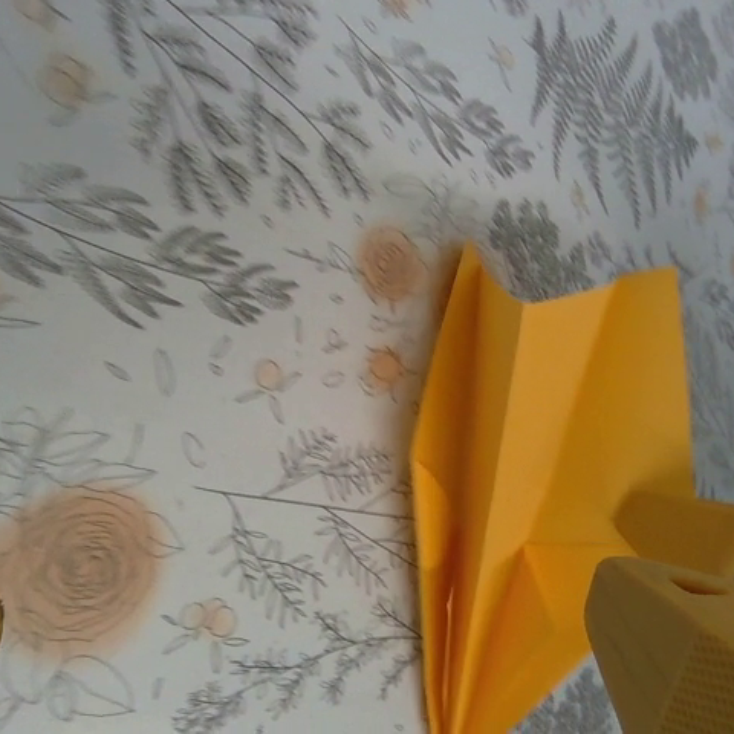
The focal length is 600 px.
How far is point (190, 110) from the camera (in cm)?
17.8
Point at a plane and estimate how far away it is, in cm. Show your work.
Position in the image: (545, 444)
Edges: (411, 495), (693, 476)
Apparent span = √((693 − 411)² + (495 − 476)²) = 283 px
True span ≈ 10.0 cm
Distance = focal length × true span ÷ apparent span = 600 × 10.0 ÷ 283 = 21.2 cm
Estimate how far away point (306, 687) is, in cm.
20.2
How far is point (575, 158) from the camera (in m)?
0.283
